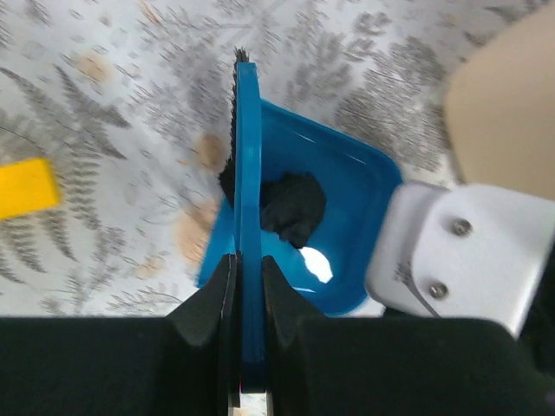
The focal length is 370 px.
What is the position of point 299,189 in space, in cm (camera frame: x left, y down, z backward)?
(-1.4, -1.2, -24.7)

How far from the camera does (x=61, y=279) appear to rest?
0.212 meters

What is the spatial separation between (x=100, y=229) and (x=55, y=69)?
0.093 metres

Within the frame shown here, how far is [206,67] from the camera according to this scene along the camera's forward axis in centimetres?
23.2

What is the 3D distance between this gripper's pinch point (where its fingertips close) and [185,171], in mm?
107

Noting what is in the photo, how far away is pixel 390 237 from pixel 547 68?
0.201 m

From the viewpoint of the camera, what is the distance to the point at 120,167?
218mm

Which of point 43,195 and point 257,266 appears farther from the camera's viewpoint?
point 43,195

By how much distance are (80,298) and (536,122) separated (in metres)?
0.310

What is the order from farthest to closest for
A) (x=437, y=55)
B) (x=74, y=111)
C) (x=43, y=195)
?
(x=437, y=55)
(x=74, y=111)
(x=43, y=195)

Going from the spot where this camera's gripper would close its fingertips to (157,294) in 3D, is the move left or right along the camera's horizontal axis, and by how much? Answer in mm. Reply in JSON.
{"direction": "left", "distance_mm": 67}

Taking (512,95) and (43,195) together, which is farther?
(512,95)

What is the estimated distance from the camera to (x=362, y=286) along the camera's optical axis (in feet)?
0.862

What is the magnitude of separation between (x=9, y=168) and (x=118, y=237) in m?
0.069

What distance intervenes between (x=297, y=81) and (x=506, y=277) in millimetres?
190

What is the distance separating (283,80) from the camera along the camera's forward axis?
0.829ft

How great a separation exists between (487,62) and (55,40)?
286mm

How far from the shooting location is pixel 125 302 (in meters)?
0.229

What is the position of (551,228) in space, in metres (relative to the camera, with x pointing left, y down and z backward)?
(-0.077, 0.006, -0.108)

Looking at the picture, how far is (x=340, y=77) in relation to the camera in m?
0.269

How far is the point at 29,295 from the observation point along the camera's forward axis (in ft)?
0.678

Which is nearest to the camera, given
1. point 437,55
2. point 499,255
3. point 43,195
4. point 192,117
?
point 499,255

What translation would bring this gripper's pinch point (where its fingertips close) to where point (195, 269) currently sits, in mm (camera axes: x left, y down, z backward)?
(44, 21, -96)

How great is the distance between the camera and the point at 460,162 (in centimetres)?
32.1

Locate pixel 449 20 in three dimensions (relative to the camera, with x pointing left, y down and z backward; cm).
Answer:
(-13.6, -14.8, -30.2)

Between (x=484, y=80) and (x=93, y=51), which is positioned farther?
(x=484, y=80)

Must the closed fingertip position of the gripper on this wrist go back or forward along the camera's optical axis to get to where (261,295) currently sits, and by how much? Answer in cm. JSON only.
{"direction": "back", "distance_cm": 4.3}
